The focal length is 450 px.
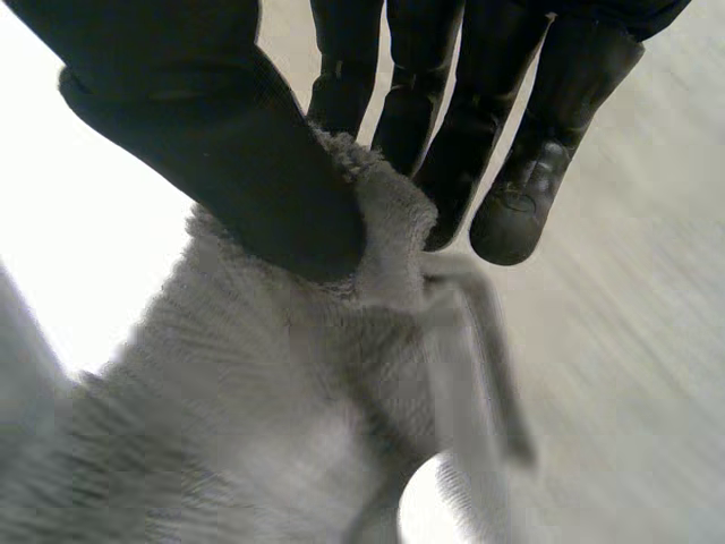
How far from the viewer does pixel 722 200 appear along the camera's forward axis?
497 mm

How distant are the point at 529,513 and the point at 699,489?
18.9 cm

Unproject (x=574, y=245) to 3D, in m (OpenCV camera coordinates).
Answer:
(0.266, -0.028, 0.546)

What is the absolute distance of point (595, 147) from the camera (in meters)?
0.540

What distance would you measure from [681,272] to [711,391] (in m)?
0.137

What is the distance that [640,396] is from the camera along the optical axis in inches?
20.50

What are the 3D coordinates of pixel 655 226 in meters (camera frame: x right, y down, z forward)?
(0.348, -0.049, 0.518)

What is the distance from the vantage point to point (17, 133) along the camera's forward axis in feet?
1.443

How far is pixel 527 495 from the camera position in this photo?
560mm

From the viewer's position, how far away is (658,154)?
0.518m

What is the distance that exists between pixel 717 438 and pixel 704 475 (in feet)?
0.149

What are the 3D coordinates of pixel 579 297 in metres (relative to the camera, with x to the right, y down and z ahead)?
(0.270, 0.036, 0.544)

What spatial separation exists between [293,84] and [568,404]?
1.928 feet

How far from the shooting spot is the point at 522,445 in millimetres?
563

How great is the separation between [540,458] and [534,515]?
7.3 cm

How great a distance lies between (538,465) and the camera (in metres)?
0.556

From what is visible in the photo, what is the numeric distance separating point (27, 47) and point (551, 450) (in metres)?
0.794

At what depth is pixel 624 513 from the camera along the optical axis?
1.720ft
